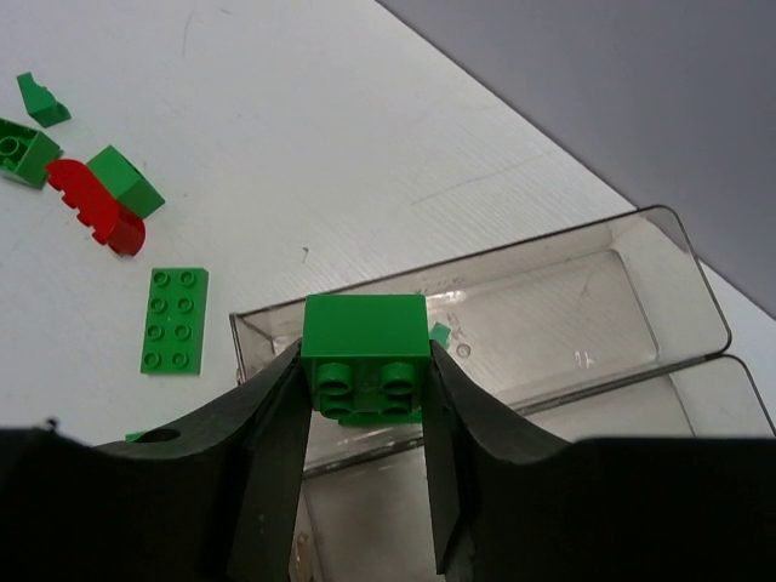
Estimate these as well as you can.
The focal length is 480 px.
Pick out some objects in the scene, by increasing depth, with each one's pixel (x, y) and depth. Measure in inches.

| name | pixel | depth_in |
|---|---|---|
| red toy block | [115, 226] | 10.6 |
| clear plastic bin | [614, 326] | 11.2 |

